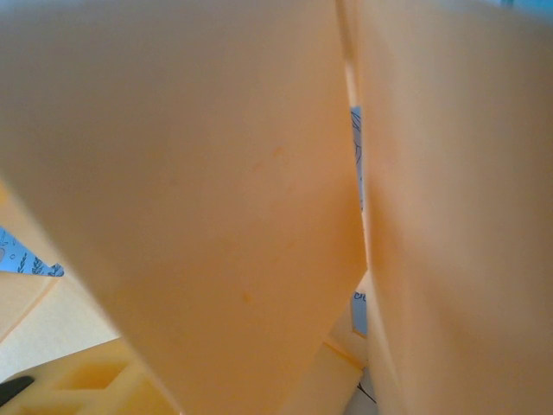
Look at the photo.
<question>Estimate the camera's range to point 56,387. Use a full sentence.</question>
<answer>Measured from the camera, point 56,387 is 6.0 cm away.</answer>
